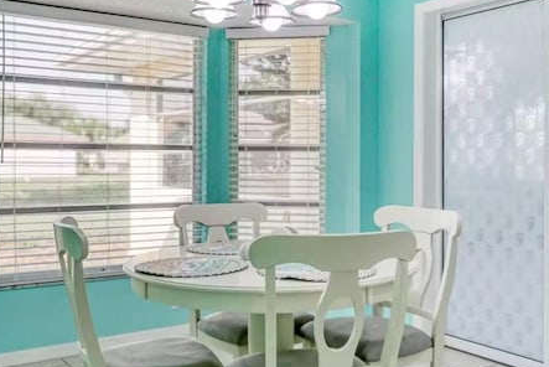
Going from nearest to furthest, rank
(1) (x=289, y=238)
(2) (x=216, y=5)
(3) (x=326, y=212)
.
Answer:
(1) (x=289, y=238) < (2) (x=216, y=5) < (3) (x=326, y=212)

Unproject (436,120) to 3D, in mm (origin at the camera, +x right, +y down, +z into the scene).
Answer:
(1014, -391, 3859)

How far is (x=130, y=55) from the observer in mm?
3859

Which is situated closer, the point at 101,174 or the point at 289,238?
the point at 289,238

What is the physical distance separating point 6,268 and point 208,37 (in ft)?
6.20

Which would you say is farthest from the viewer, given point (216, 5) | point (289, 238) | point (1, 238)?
point (1, 238)

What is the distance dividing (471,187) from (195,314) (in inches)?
72.5

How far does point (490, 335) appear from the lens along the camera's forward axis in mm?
3627

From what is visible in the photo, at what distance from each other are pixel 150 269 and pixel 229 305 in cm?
43

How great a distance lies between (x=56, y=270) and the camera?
3680 millimetres

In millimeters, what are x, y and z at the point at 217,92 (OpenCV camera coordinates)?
(-382, -610, 4149)

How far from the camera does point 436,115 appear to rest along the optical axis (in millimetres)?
3858

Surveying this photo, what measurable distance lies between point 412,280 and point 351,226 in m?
1.74

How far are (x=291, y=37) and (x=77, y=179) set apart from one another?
1.64m

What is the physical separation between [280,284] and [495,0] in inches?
93.4

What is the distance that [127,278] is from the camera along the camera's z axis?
3840 mm

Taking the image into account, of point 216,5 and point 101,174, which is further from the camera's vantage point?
point 101,174

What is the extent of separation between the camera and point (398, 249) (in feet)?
5.89

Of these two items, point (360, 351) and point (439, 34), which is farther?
point (439, 34)

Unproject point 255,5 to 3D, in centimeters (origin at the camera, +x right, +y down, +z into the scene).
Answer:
(-7, -69, 240)

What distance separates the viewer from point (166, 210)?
4.04 metres

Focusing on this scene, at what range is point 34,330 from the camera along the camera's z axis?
356 centimetres

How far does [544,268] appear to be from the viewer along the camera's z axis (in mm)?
3307
